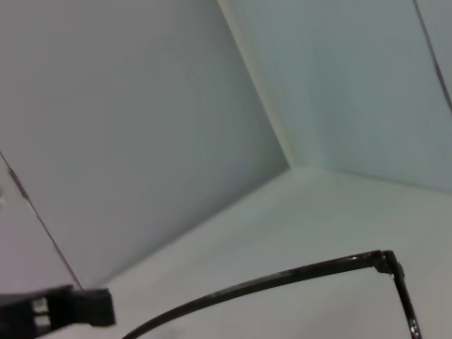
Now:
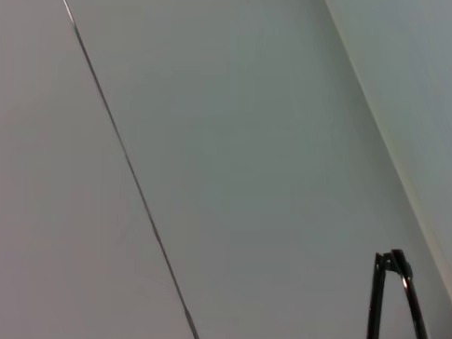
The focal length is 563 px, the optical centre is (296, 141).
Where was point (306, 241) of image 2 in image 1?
[137, 104]
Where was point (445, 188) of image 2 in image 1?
[272, 47]
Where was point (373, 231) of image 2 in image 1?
[205, 90]
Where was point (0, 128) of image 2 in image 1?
out of view
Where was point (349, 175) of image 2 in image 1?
[178, 35]
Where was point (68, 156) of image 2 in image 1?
out of view
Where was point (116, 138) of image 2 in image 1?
out of view
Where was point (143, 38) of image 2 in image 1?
out of view
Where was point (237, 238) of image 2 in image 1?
[61, 105]
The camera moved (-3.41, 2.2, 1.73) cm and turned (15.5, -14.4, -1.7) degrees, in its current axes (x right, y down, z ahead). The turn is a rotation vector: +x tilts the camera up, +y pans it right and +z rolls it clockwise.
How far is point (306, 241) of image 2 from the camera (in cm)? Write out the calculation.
In image 1: (137, 104)
Lens distortion: small
With the camera's turn undone = (137, 104) rotated by (-15.5, 14.4, 1.7) degrees = (281, 255)
Shift in x = 281 - 306 = -25 px
Pixels from centre = 281 - 296 = -15 px
Depth = (focal length * move right - pixels from centre * move ahead) / shift = (563 * (-3.41) - (-15) * 1.73) / (-25) = (-1919.83 - (-25.95)) / (-25) = -1893.88 / (-25) = 75.8 cm
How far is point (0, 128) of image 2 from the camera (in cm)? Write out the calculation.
In image 1: out of view, so can't triangulate
Estimated depth: about 66.5 cm
